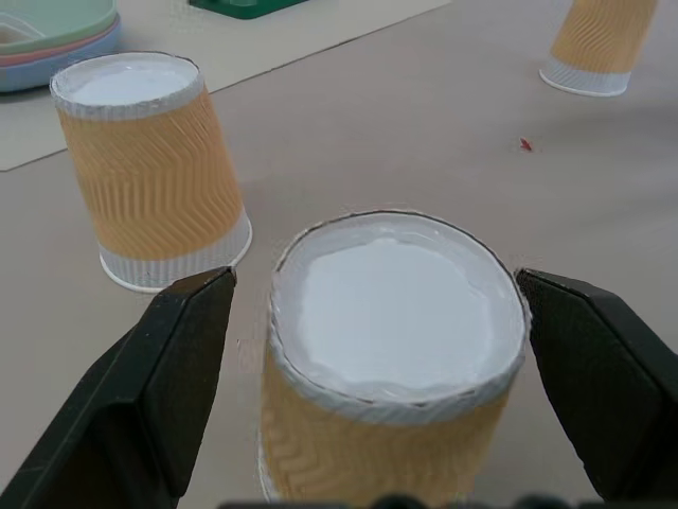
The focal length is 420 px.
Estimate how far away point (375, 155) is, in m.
0.273
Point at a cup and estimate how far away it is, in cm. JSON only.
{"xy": [140, 124], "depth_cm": 14.8}
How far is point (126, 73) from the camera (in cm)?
16.0
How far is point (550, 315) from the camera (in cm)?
8.6
